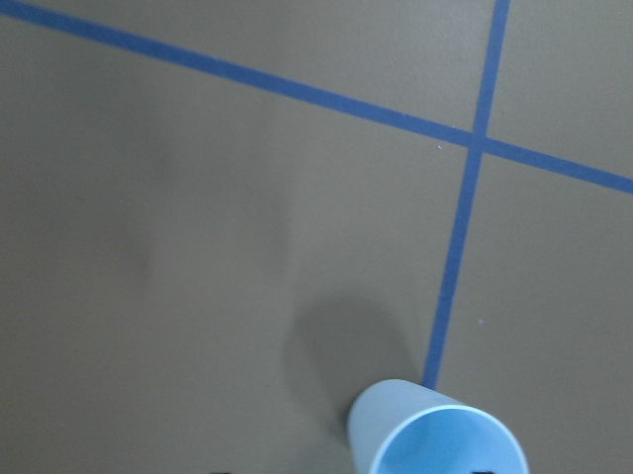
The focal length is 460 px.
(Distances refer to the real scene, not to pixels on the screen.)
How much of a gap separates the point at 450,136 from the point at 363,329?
0.446 ft

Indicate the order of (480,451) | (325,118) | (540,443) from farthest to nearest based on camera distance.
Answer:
(540,443) → (325,118) → (480,451)

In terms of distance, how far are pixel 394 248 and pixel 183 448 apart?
17.5 cm

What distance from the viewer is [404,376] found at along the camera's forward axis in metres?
0.291

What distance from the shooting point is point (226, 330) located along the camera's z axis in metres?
0.275

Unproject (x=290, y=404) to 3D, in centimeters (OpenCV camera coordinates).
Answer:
(-1.6, 10.1, 28.0)

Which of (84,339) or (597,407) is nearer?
(84,339)

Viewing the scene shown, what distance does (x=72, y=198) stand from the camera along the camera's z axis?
0.862 feet

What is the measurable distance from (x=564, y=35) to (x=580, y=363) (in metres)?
0.224

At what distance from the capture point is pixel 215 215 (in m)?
0.275

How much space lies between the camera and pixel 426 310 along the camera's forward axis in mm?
294

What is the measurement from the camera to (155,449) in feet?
0.881

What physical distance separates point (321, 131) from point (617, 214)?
21.2cm

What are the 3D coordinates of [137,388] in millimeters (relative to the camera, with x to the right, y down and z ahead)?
(-104, 87, 267)

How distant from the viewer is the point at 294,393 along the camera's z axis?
281 millimetres

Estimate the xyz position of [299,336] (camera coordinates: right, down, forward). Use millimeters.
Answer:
(-11, 60, 281)

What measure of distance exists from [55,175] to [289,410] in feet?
0.637

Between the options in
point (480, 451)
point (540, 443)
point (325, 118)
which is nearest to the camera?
point (480, 451)

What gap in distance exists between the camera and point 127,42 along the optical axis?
10.53 inches

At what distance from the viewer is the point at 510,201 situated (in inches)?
11.94

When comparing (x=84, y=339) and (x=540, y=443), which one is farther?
(x=540, y=443)

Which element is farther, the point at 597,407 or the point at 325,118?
the point at 597,407

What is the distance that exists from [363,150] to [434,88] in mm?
63
